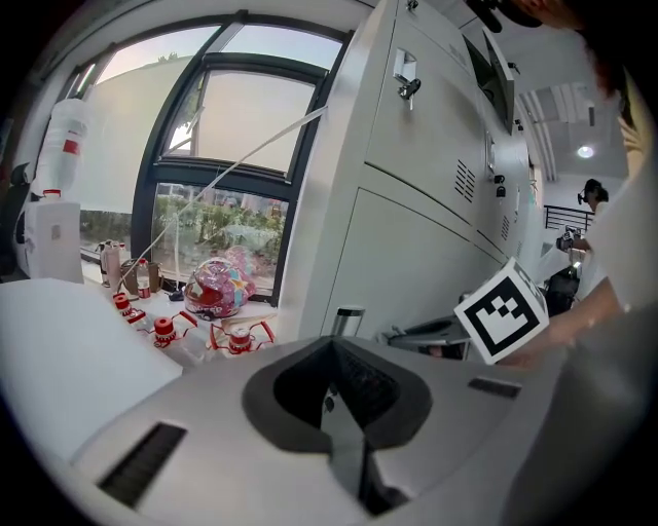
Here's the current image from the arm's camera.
Input: Looking at this photo, what's the depth of the colourful helmet @ x=216, y=288?
a: 160.3 cm
b: 35.0 cm
c: 58.2 cm
d: 96.6 cm
Output: c
Input: Distance from camera to point x=414, y=151 minus distance to point x=321, y=343: what is it?
a: 4.6 cm
b: 7.6 cm
c: 12.6 cm
d: 20.8 cm
Output: b
Input: In this picture, how far from the camera is point x=336, y=135?
a: 16.9 cm
b: 9.4 cm
Output: a
Input: For the log: distance between the colourful helmet @ x=216, y=288 and point x=414, y=151?
a: 161.7 cm
b: 78.3 cm
c: 37.9 cm
Output: b
Input: Where along the depth axis is point x=445, y=193, counting from the camera?
a: 20.2 cm
b: 35.5 cm
Output: a
Input: I'd like the distance from the camera to point x=474, y=268.
a: 11.4 cm
b: 27.6 cm
c: 17.7 cm
Output: b
Input: Please tell me whether point x=328, y=295 or point x=259, y=276 is farther from the camera.
a: point x=328, y=295
b: point x=259, y=276
Output: b
Input: Point x=336, y=135 is how far from point x=321, y=343?
a: 50.6 cm
b: 23.3 cm
c: 10.8 cm
d: 5.0 cm
Output: b
